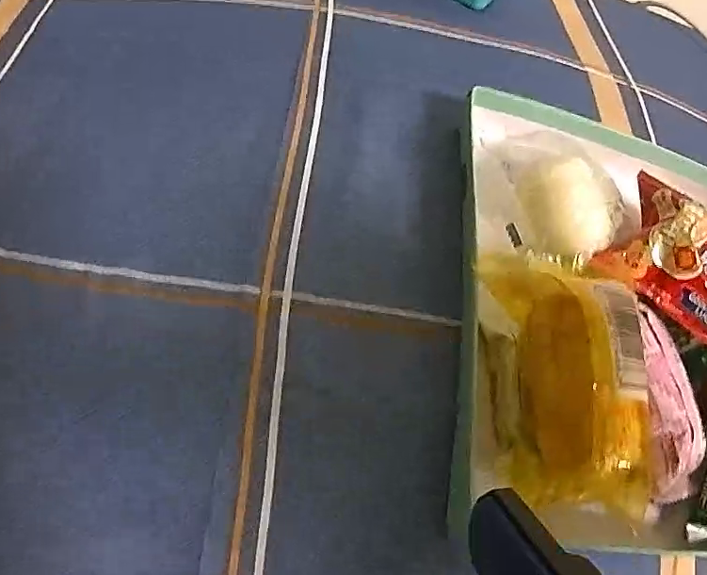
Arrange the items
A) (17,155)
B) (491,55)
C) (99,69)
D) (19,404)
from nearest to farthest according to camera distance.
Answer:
(19,404), (17,155), (99,69), (491,55)

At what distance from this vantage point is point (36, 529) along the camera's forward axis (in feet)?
0.603

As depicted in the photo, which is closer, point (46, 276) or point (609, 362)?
point (609, 362)

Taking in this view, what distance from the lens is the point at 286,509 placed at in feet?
0.689

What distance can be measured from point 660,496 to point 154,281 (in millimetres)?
241

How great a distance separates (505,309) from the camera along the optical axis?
0.732ft

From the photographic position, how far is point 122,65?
1.027 ft

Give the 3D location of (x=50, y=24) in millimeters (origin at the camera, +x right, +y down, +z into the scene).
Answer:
(-196, -186, 327)

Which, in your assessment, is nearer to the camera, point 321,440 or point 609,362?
point 609,362

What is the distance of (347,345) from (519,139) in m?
0.153

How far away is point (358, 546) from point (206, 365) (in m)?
0.096

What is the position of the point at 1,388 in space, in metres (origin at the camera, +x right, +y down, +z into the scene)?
(-0.146, 0.042, 0.208)

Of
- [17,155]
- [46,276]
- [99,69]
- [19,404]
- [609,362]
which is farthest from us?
[99,69]

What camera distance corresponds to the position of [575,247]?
0.853ft

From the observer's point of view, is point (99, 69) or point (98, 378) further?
point (99, 69)

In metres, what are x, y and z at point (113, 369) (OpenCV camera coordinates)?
(-0.099, 0.034, 0.223)

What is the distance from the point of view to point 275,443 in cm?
22.2

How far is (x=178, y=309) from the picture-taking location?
0.795ft

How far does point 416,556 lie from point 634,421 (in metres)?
0.098

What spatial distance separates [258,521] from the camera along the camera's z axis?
8.08 inches

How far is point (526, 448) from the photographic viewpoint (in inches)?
7.71

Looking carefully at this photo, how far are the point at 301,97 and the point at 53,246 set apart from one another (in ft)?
0.530

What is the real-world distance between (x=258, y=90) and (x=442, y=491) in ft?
0.765
